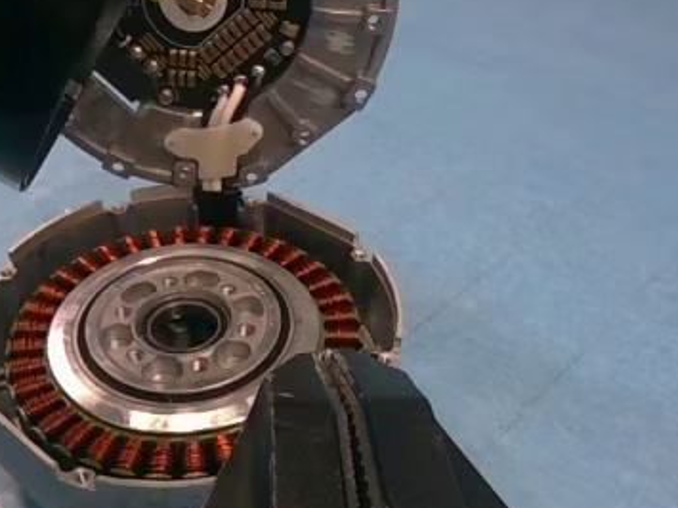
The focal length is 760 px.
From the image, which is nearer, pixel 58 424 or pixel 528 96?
pixel 58 424

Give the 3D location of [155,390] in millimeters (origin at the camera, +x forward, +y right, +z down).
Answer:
(161, -40, 30)

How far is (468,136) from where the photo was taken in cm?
29.7

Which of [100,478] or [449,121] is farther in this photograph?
[449,121]

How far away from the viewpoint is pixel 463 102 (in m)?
0.317

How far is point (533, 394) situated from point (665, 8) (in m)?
0.263

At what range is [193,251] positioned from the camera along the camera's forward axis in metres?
0.192

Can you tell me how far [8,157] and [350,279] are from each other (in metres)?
0.092

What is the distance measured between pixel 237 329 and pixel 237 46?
68 millimetres

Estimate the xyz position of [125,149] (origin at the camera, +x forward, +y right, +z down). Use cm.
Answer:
(19.5, -5.6, -2.8)

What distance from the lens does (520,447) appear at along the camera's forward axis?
0.627 ft

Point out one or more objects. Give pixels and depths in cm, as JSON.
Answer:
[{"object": "lid", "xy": [279, 16], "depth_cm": 18.0}, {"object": "motor housing", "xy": [182, 342], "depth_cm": 17.6}]

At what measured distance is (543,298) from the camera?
228mm

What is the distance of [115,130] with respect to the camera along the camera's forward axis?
0.631 ft

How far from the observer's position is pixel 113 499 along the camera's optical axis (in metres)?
0.140

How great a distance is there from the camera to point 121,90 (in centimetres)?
18.9

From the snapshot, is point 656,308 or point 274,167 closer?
point 274,167

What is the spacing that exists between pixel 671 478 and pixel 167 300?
12.7 centimetres
